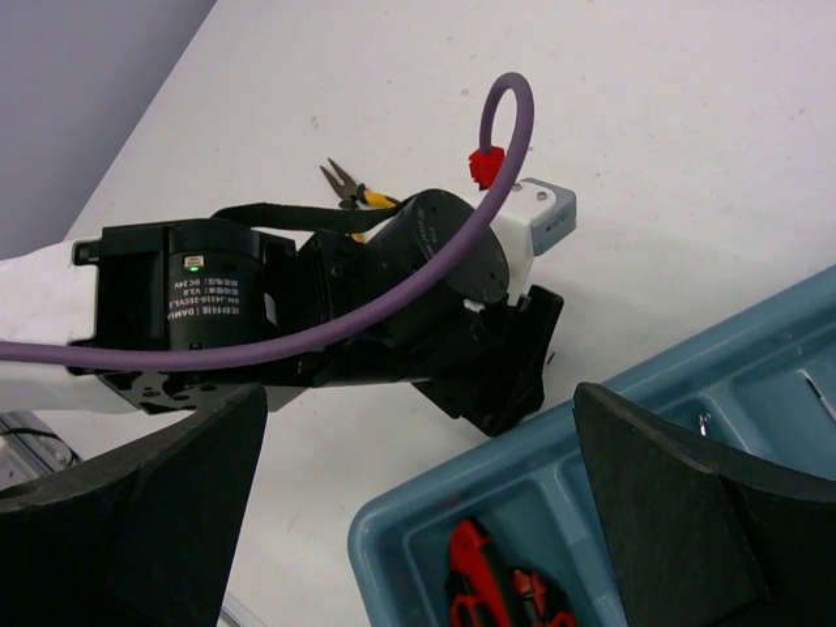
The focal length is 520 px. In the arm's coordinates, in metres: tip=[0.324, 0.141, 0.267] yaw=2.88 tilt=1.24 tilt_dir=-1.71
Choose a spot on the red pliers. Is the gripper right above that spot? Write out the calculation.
Red pliers: pixel (491, 594)
Where the gripper would land: (529, 464)
Gap right in the image ≈ -0.037 m
Gap up in the image ≈ -0.080 m
Image right, in the arm's axes = (cos(yaw), sin(yaw)) = (cos(2.88), sin(2.88)) = (-0.966, 0.259)
Image up, in the arm's axes = (-sin(yaw), cos(yaw)) = (-0.259, -0.966)
Move = gap right * image right + gap up * image up = -0.037 * (-0.966, 0.259) + (-0.080) * (-0.259, -0.966) = (0.056, 0.068) m
New position = tip + move = (0.324, 0.141) + (0.056, 0.068) = (0.380, 0.209) m
Length of the move = sqrt(0.056^2 + 0.068^2) = 0.088 m
Lined up (within 0.02 m)? 0.088 >= 0.02, so no
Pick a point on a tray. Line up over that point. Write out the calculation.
Tray: pixel (755, 372)
Where the gripper would land: (529, 464)
Gap right in the image ≈ 0.145 m
Gap up in the image ≈ 0.053 m
Image right, in the arm's axes = (cos(yaw), sin(yaw)) = (cos(2.88), sin(2.88)) = (-0.966, 0.259)
Image up, in the arm's axes = (-sin(yaw), cos(yaw)) = (-0.259, -0.966)
Move = gap right * image right + gap up * image up = 0.145 * (-0.966, 0.259) + 0.053 * (-0.259, -0.966) = (-0.154, -0.014) m
New position = tip + move = (0.324, 0.141) + (-0.154, -0.014) = (0.170, 0.127) m
Length of the move = sqrt((-0.154)^2 + (-0.014)^2) = 0.155 m
Lined up to begin with (within 0.02 m)? 0.155 >= 0.02, so no
